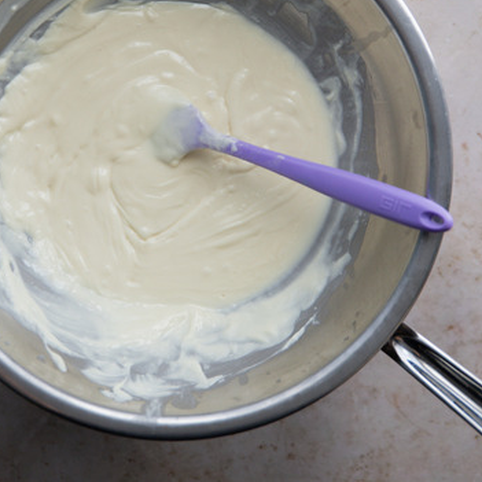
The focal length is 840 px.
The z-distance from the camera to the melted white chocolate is 35.2 cm.
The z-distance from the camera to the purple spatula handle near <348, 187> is 30.7 cm.
